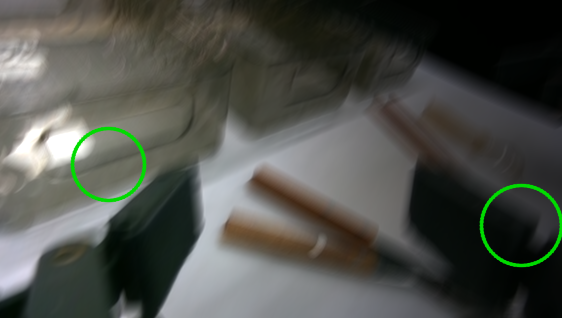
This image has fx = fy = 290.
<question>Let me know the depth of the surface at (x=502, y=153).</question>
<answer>Its depth is about 345mm.</answer>
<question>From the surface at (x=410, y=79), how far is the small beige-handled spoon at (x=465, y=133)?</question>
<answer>I'd say 149mm.</answer>
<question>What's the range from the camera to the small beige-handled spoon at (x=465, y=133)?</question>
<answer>About 355mm from the camera.</answer>
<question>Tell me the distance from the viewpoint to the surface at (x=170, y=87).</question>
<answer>It's roughly 172mm from the lens.</answer>
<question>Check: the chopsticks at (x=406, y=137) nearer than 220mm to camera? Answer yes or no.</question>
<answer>no</answer>
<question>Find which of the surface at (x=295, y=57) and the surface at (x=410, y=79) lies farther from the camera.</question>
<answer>It would be the surface at (x=410, y=79).</answer>
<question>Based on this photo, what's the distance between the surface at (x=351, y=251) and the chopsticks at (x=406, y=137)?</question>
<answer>Approximately 188mm.</answer>
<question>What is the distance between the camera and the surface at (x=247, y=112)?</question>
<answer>Close to 260mm.</answer>
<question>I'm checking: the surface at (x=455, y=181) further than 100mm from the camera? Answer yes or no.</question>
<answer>no</answer>
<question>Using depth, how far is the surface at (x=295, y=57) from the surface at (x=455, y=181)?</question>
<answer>187mm or so.</answer>
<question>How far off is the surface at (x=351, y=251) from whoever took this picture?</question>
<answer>186mm, roughly.</answer>
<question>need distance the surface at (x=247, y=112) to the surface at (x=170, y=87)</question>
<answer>That's roughly 95mm.</answer>
